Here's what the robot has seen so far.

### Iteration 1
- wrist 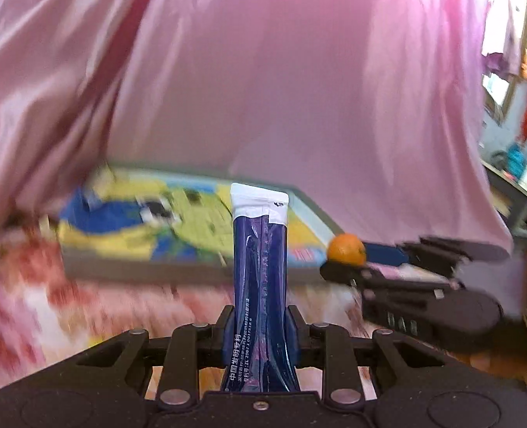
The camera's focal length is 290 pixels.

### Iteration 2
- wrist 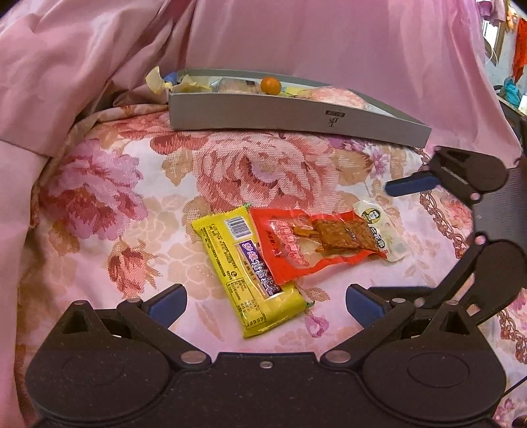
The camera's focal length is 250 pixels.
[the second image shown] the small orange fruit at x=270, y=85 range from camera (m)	0.340
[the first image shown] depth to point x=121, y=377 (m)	0.059
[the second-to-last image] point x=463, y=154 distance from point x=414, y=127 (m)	0.158
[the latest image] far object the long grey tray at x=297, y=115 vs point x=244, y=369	long grey tray at x=297, y=115
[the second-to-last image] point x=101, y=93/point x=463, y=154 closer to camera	point x=101, y=93
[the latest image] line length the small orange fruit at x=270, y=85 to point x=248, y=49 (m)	0.106
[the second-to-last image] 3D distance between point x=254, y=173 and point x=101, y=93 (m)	0.306
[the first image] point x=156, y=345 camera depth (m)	0.086
